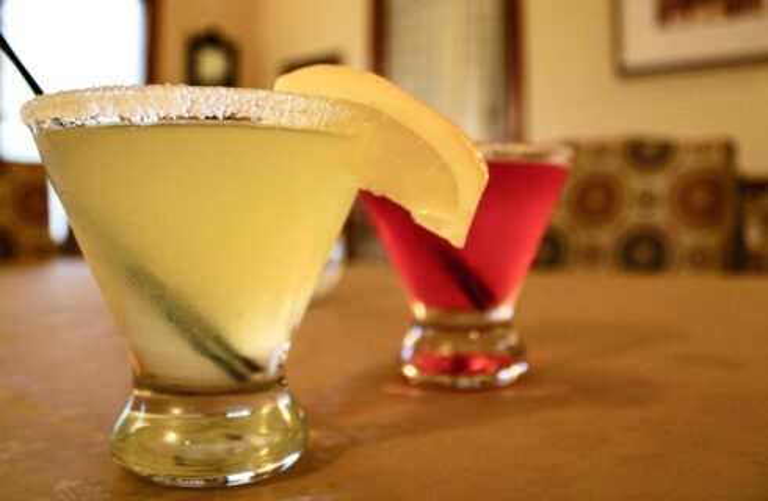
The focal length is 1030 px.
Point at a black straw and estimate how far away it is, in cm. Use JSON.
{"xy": [466, 279], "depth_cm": 41.8}
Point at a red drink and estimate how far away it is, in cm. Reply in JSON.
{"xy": [472, 270], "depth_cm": 41.7}
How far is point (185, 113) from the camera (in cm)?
29.4
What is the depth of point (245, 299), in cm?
32.1
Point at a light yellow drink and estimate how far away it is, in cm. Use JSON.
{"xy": [232, 243], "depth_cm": 31.3}
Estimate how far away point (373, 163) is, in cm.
33.8
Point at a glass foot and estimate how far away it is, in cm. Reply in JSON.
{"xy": [209, 437], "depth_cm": 31.3}
